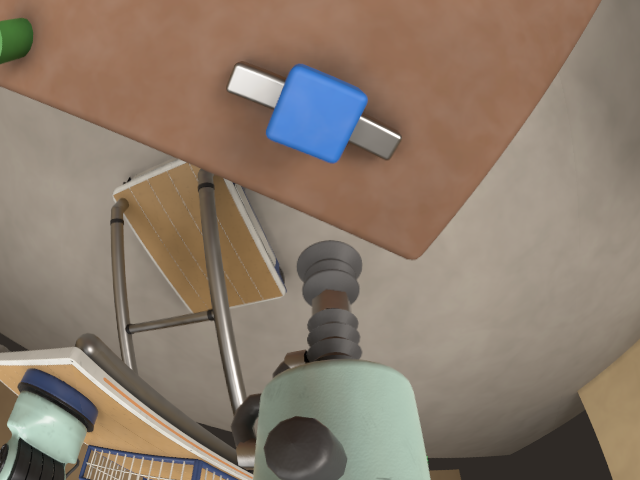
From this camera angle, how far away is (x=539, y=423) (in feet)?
10.544

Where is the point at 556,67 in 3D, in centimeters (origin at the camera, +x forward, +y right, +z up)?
(30.4, 30.2, 22.0)

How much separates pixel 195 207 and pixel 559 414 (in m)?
4.823

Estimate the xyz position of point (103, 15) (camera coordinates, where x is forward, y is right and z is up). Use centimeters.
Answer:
(26.4, -25.4, 26.4)

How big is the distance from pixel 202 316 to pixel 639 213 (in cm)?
239.1

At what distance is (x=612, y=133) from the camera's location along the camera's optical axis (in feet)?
3.573

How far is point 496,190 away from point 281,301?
116.7cm

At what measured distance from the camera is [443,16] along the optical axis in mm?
284

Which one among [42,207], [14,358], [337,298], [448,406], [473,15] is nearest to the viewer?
[337,298]

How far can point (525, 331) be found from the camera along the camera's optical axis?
1.907m

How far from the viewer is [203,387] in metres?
2.228

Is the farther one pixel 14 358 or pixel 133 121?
pixel 14 358

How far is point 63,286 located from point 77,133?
1085 millimetres

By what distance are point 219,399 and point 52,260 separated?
1.624m

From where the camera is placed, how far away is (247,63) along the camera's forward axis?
1.006ft

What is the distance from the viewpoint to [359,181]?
404mm

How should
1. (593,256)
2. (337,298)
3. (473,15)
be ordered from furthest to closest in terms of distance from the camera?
(593,256)
(473,15)
(337,298)

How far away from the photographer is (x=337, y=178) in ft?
1.318

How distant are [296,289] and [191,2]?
143.1 centimetres

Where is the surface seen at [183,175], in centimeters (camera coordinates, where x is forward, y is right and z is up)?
(109.5, -48.8, 23.1)

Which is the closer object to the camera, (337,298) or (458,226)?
(337,298)

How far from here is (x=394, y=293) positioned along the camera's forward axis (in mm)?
1639

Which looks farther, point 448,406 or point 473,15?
point 448,406
